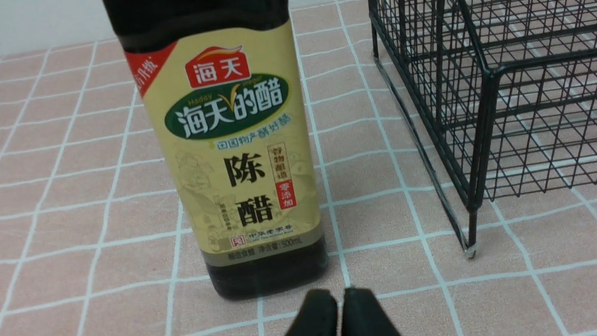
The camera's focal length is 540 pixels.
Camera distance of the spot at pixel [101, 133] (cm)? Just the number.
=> 44.0
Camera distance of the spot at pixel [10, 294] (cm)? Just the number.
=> 31.5
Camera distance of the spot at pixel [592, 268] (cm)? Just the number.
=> 27.4
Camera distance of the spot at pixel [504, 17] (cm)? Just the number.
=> 49.6
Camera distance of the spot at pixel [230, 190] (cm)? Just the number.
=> 23.6
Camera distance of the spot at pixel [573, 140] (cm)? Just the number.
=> 35.7
